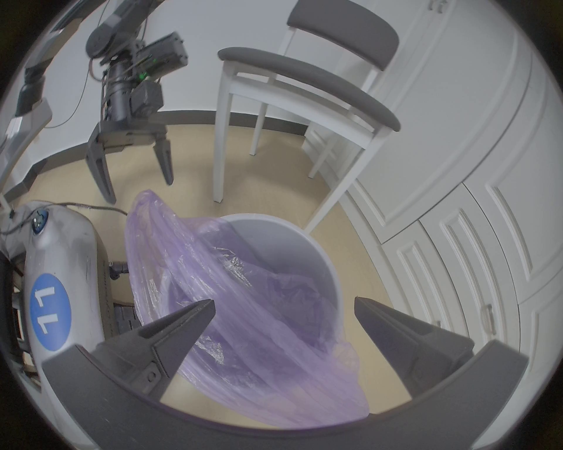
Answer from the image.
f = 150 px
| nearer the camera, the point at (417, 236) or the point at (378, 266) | The point at (417, 236) |
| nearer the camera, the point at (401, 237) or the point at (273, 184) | The point at (401, 237) |
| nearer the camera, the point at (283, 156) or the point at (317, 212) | The point at (317, 212) |
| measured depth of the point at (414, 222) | 40.5cm |
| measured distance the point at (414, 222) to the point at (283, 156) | 71.1cm |
